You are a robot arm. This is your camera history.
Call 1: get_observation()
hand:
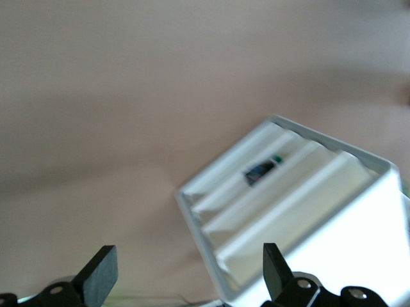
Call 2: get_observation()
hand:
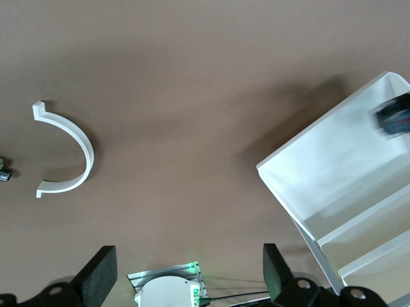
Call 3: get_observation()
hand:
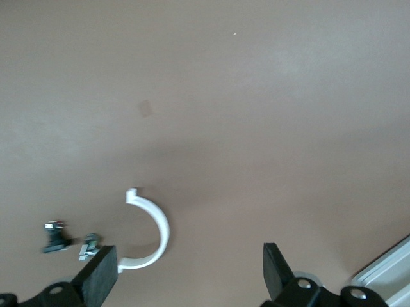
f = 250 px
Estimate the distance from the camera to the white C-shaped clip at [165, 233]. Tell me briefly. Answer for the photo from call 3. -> 52.2 centimetres.
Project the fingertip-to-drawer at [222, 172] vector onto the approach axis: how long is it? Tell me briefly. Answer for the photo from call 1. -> 39.0 centimetres along the approach axis.
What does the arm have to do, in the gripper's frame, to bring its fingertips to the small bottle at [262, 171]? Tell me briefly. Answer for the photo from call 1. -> 11.6 centimetres right, 0.7 centimetres up and 31.3 centimetres forward.
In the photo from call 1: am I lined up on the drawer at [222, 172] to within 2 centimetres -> no
